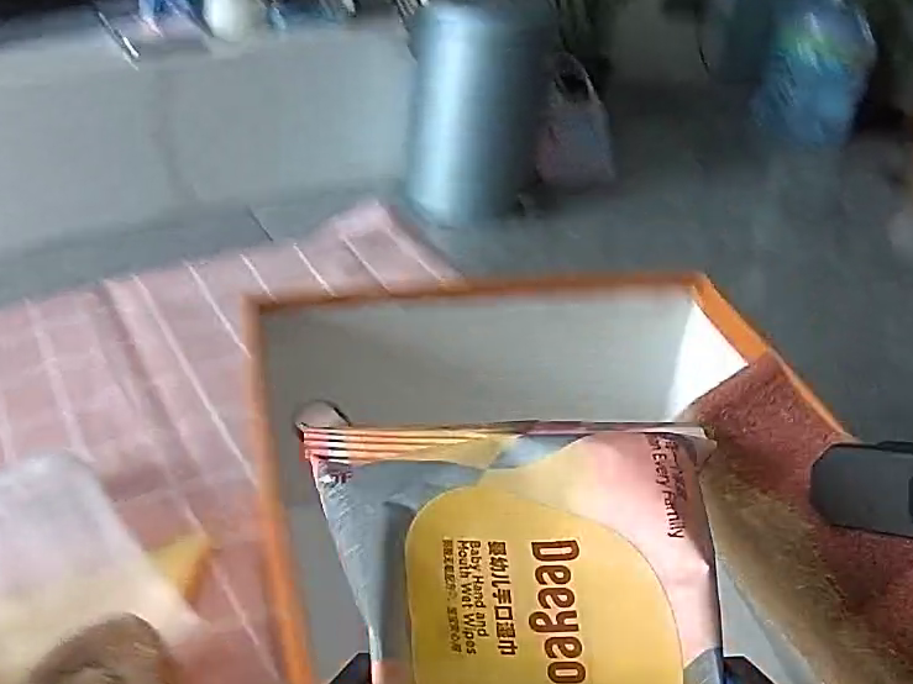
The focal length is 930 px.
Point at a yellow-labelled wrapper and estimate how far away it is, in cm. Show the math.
Location: (545, 637)
Endpoints: (413, 676), (679, 659)
Span in the image = √((679 - 413)² + (676 - 659)²) = 267 px
Physical span ≈ 4.0 cm
Depth = focal length · physical span / span in the image = 930 · 4.0 / 267 = 13.9 cm
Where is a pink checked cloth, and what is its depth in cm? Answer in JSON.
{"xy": [106, 387], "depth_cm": 46.4}
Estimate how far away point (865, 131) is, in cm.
253.4
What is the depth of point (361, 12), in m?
1.551
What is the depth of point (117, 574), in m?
0.340
